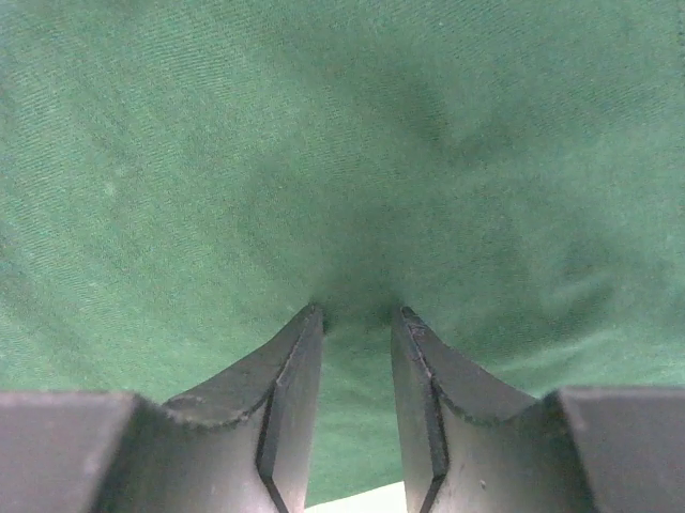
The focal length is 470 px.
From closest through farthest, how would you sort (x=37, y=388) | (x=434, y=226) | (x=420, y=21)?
1. (x=420, y=21)
2. (x=434, y=226)
3. (x=37, y=388)

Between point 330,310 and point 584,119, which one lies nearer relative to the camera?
point 584,119

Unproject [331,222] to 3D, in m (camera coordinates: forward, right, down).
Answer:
(0.128, -0.003, -0.009)

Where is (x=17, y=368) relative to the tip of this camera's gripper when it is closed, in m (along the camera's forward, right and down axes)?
(0.004, -0.109, 0.018)

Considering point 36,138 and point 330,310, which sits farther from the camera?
point 330,310

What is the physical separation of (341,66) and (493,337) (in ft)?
0.314

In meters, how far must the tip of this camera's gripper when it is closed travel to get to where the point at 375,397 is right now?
0.035

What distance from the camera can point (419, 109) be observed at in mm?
111

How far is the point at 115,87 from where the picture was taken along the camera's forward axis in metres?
0.109

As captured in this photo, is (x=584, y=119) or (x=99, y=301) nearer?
(x=584, y=119)

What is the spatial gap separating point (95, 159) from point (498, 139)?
101 millimetres

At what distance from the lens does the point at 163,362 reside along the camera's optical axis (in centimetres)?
15.5

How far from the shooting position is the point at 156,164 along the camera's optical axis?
0.119 metres

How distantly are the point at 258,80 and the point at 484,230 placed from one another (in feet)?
0.233

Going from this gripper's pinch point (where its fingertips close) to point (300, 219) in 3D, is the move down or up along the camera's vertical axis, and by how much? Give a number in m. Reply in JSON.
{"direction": "up", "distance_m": 0.028}

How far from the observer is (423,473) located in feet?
0.236

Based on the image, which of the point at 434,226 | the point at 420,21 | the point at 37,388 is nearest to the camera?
the point at 420,21

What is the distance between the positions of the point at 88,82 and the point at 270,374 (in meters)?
0.079

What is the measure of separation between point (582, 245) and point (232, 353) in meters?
0.113

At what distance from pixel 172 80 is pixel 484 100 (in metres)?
0.073

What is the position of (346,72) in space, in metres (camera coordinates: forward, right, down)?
(0.107, 0.001, -0.042)

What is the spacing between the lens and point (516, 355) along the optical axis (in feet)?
0.496

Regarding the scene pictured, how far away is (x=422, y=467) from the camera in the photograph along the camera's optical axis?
0.072 metres

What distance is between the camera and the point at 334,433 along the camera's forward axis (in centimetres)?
17.2

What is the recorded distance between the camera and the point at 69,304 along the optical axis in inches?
5.57

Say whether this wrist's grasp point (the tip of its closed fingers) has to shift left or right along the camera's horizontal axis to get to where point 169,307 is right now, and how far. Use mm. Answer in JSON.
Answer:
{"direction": "left", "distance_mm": 56}

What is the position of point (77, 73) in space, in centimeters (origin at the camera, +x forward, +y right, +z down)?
(10.7, -6.0, -4.2)
